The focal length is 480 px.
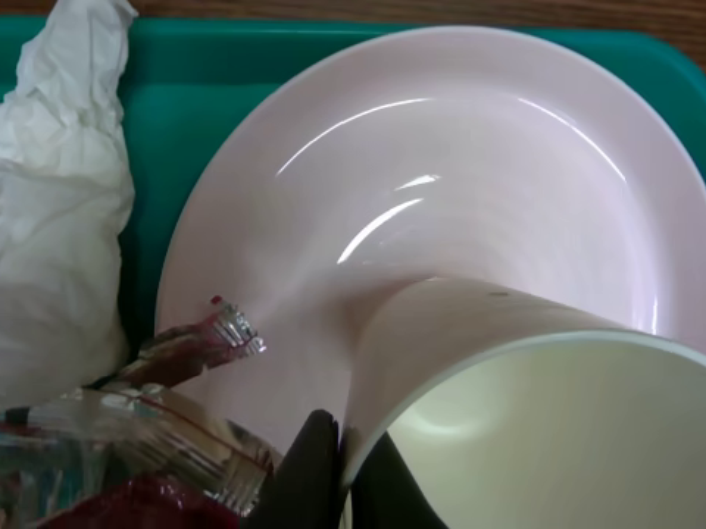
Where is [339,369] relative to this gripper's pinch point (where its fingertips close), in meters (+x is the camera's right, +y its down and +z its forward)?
(-0.002, 0.001, 0.062)

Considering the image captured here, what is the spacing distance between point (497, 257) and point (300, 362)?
0.249 ft

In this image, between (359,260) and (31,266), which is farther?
(359,260)

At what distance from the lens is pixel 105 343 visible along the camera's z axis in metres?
0.126

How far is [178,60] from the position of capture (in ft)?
0.471

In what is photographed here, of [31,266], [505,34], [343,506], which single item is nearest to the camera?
[343,506]

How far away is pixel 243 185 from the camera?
14.0cm

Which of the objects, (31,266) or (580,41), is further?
(580,41)

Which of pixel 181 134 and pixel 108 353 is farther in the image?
pixel 181 134

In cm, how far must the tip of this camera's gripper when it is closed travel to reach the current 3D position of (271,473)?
2.9

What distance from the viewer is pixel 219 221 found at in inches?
5.50

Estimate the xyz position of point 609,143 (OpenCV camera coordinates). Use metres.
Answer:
(0.085, -0.040, 0.160)

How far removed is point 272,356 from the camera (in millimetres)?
152

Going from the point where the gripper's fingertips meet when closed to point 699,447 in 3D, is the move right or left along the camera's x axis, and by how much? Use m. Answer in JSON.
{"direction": "right", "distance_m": 0.062}

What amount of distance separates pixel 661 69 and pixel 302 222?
134 mm

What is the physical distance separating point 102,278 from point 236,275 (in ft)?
0.120

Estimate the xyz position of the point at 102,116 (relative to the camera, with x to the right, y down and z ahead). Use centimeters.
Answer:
(-6.7, -3.9, 12.5)

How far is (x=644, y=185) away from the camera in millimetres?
164

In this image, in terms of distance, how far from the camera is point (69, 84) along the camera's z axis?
4.71 inches

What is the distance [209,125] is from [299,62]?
0.113 feet

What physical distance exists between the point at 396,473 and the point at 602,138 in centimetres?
13.9

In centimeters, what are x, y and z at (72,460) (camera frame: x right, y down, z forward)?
(-5.7, 4.0, 9.5)

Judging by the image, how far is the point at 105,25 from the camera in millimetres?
112

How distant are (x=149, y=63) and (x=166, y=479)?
0.384 feet

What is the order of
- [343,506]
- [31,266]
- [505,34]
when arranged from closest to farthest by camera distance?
[343,506]
[31,266]
[505,34]

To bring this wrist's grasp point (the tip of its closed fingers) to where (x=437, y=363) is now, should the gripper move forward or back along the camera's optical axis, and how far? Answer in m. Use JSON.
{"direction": "back", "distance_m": 0.020}

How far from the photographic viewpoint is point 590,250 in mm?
170
